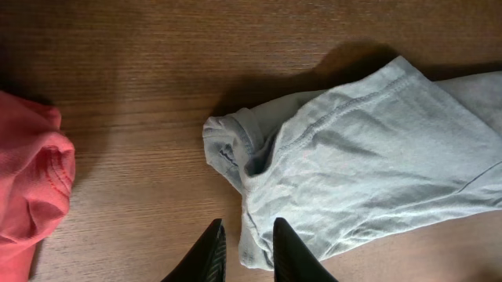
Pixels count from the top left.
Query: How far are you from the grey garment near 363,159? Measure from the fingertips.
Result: The grey garment near 363,159 is 5.1 in away.
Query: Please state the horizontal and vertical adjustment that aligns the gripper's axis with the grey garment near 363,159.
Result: The gripper should go 3.3 in to the right and 0.9 in down.
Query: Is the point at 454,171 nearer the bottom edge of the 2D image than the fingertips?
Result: No.
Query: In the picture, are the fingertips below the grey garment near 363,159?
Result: Yes.
